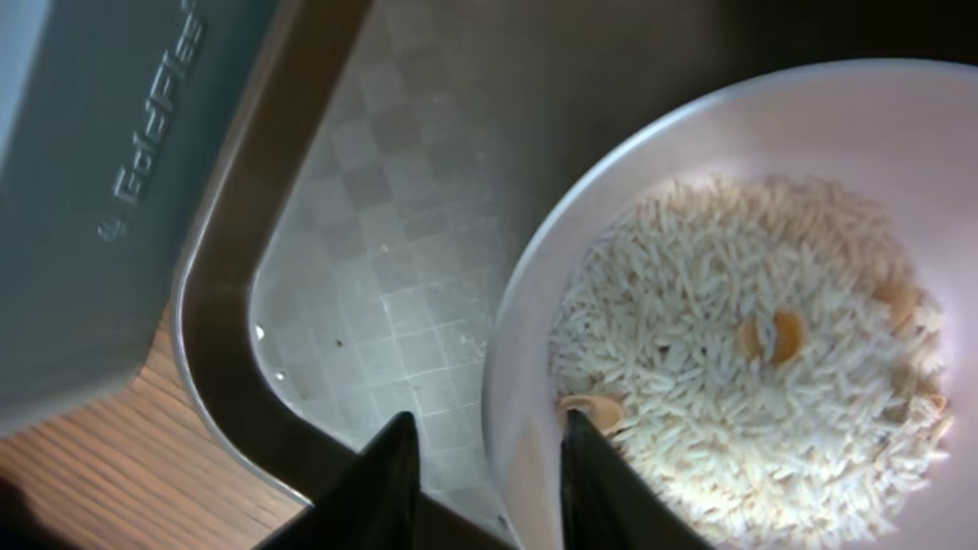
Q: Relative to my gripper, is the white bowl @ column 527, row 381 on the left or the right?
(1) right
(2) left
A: (1) right
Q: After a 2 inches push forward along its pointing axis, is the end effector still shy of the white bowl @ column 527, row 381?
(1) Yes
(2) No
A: (2) No
